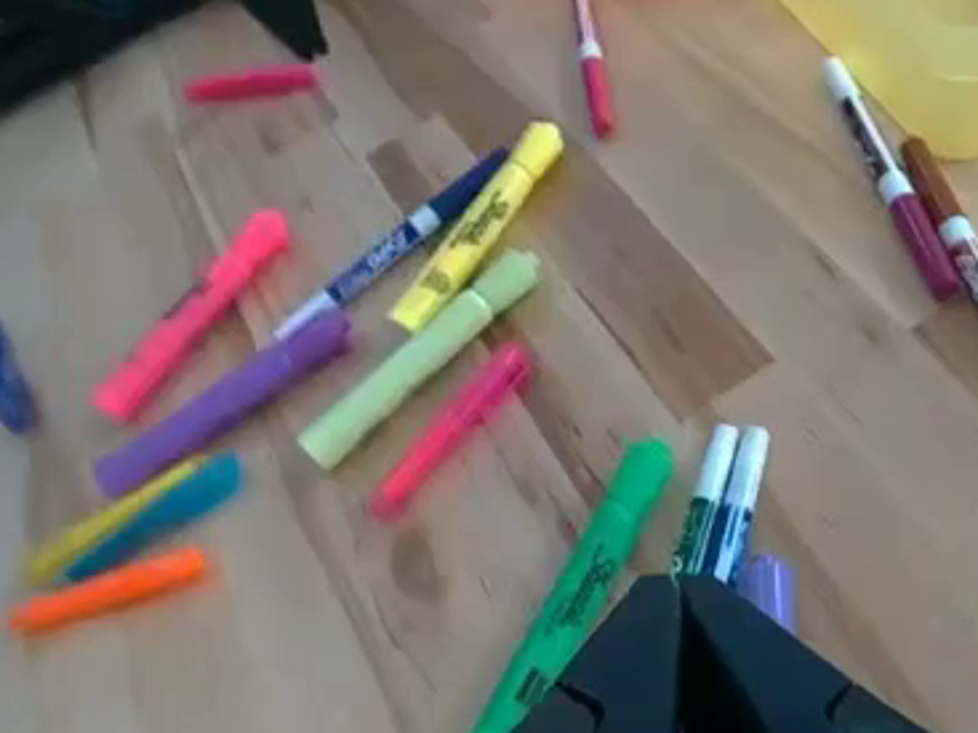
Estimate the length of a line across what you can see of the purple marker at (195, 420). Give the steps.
Physical size ~ 12.2 cm
Endpoints: (99, 485), (347, 320)
Apparent size = sqrt((347 - 99)**2 + (485 - 320)**2) = 298 px
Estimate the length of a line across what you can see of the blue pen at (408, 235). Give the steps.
Physical size ~ 12.5 cm
Endpoints: (279, 337), (502, 163)
Apparent size = sqrt((502 - 279)**2 + (337 - 163)**2) = 283 px
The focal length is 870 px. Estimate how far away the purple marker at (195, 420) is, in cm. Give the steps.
Depth = focal length * physical size / apparent size = 870 * 12.2 / 298 = 35.6 cm
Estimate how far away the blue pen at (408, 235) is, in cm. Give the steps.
Depth = focal length * physical size / apparent size = 870 * 12.5 / 283 = 38.4 cm
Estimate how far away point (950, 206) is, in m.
0.32
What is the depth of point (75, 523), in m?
0.36
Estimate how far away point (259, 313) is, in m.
0.40
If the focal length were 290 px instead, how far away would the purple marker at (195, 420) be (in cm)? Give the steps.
Depth = focal length * physical size / apparent size = 290 * 12.2 / 298 = 11.9 cm
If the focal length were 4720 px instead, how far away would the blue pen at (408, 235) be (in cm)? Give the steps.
Depth = focal length * physical size / apparent size = 4720 * 12.5 / 283 = 208.5 cm
